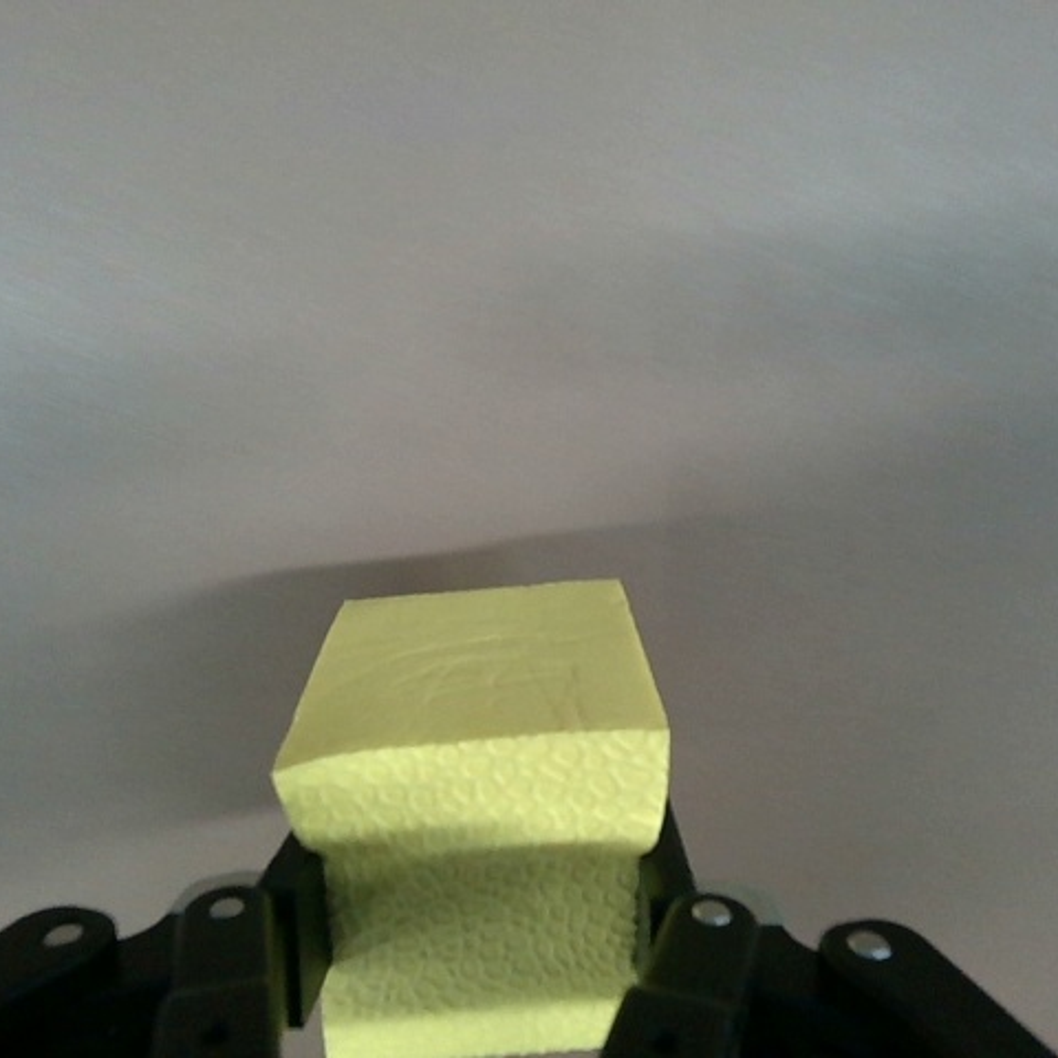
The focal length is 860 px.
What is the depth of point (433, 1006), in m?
0.14
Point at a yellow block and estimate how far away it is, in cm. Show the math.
Position in the image: (472, 770)
Endpoints: (301, 837), (661, 809)
Apparent size = sqrt((661 - 301)^2 + (837 - 809)^2) = 361 px
Real size ≈ 5.5 cm
Depth = focal length * real size / apparent size = 860 * 5.5 / 361 = 13.1 cm
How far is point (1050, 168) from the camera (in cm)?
23.0
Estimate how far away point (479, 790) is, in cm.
12.9
